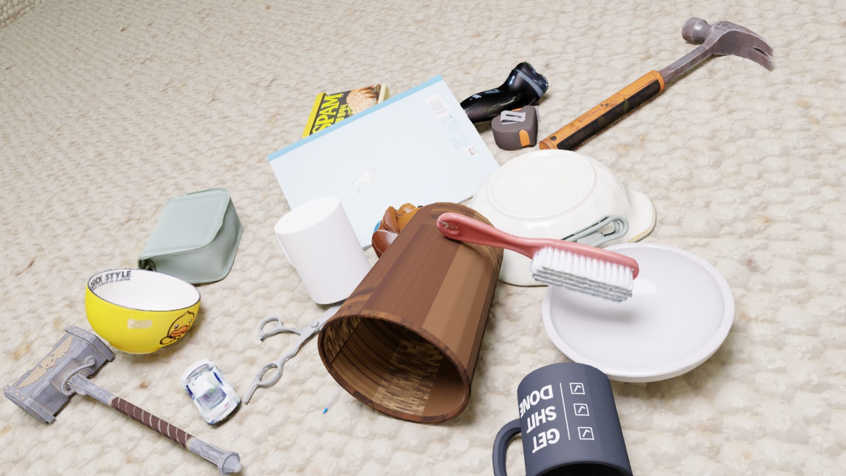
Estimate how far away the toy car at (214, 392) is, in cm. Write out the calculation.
Endpoints: (192, 363), (227, 417)
Physical span ≈ 6.4 cm
Span in pixels = √((227 − 192)² + (417 − 363)²) = 64 px
Focal length ≈ 610 px
Depth = focal length × physical span ÷ span in pixels = 610 × 6.4 ÷ 64 = 61.0 cm
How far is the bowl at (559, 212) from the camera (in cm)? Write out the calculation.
Endpoints: (499, 277), (654, 207)
Physical span ≈ 18.0 cm
Span in pixels = √((654 − 499)² + (277 − 207)²) = 170 px
Depth = focal length × physical span ÷ span in pixels = 610 × 18.0 ÷ 170 = 64.6 cm
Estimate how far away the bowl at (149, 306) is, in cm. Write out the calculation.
Endpoints: (85, 309), (199, 309)
Physical span ≈ 12.7 cm
Span in pixels = 199 − 85 = 114 px
Depth = focal length × physical span ÷ span in pixels = 610 × 12.7 ÷ 114 = 68.0 cm
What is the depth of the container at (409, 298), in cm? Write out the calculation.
Endpoints: (487, 220), (348, 392)
Physical span ≈ 19.9 cm
Span in pixels = √((487 − 348)² + (392 − 220)²) = 221 px
Depth = focal length × physical span ÷ span in pixels = 610 × 19.9 ÷ 221 = 54.9 cm
